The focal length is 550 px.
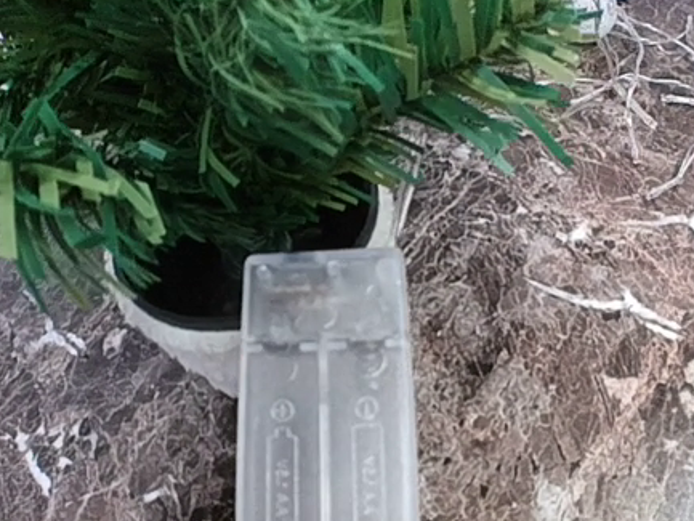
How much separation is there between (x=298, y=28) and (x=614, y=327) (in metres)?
0.193

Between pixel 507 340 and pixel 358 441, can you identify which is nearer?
pixel 358 441

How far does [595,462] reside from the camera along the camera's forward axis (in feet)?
0.574

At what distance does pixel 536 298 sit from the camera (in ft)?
0.731

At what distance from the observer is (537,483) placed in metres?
0.174

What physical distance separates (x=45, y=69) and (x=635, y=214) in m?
0.250

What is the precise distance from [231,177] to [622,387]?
16.6cm

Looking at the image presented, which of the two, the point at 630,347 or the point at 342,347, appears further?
the point at 630,347

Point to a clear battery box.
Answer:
(327, 440)

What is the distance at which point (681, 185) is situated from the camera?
0.249 m

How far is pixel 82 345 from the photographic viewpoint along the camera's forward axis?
0.245 metres

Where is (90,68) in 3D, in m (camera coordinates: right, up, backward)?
(-0.053, 0.041, -0.102)

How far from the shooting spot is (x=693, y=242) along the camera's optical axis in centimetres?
22.6

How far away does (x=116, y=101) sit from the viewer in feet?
0.353

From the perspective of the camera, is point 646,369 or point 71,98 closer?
point 71,98

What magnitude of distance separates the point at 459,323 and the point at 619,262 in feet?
0.264

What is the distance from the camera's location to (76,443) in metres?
0.211

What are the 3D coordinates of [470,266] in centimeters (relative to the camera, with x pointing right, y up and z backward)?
(5.5, -0.3, -24.0)
